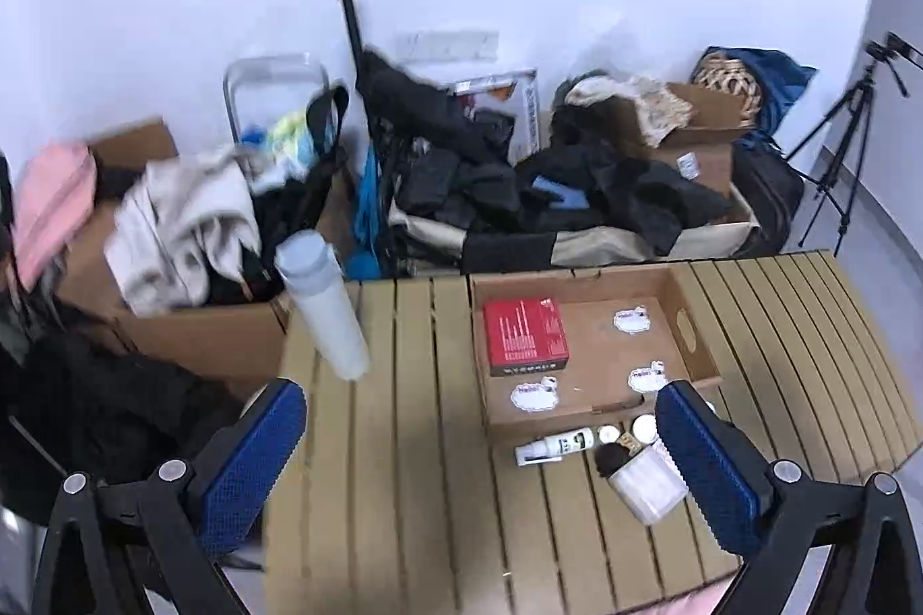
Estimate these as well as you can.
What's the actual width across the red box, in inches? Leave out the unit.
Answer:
4
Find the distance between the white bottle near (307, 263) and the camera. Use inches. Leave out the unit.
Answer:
15
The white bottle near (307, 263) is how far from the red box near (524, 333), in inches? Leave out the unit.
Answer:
12
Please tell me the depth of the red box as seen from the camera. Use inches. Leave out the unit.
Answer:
21
